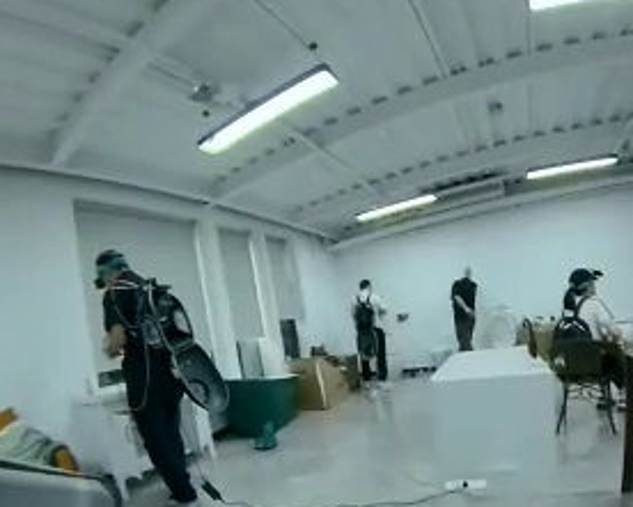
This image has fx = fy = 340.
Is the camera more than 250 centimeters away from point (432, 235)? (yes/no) Yes
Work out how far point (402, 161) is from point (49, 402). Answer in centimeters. 448.3
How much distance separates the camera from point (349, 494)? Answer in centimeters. 168.4
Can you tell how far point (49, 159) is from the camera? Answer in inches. 95.2
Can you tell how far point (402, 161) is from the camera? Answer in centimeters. 443.1
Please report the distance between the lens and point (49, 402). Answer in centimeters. 201.0
